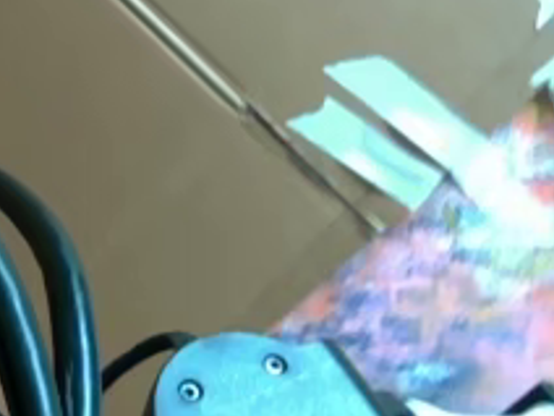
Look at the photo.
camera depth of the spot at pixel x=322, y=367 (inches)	10
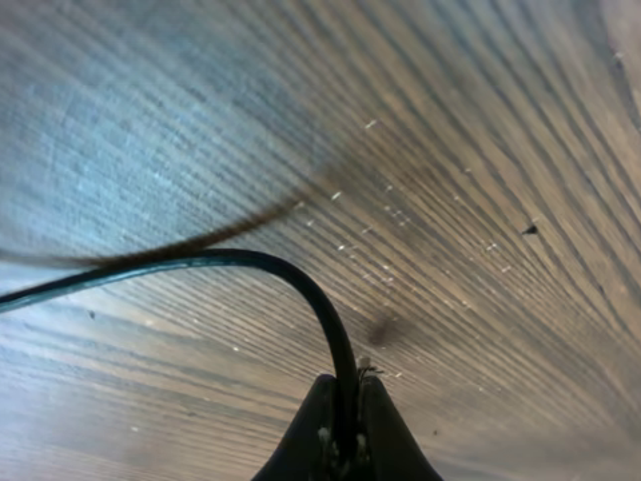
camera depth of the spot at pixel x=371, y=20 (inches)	4
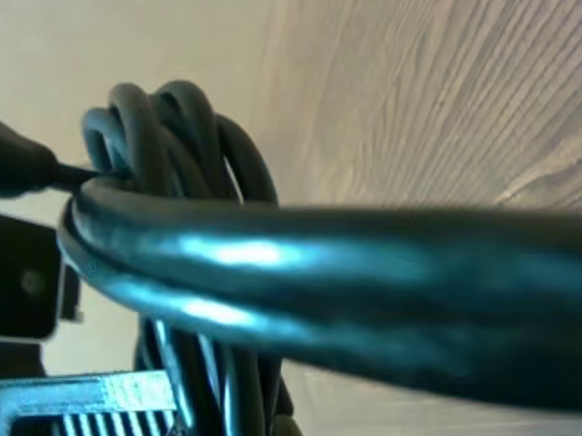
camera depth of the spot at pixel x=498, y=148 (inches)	13
